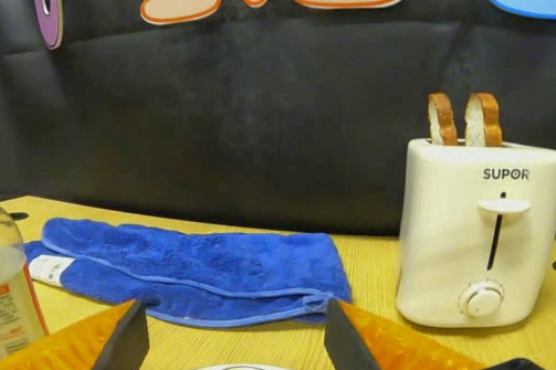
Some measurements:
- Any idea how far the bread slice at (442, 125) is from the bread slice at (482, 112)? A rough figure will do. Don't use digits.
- Forty-five millimetres
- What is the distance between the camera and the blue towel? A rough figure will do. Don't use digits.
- Three hundred fourteen millimetres
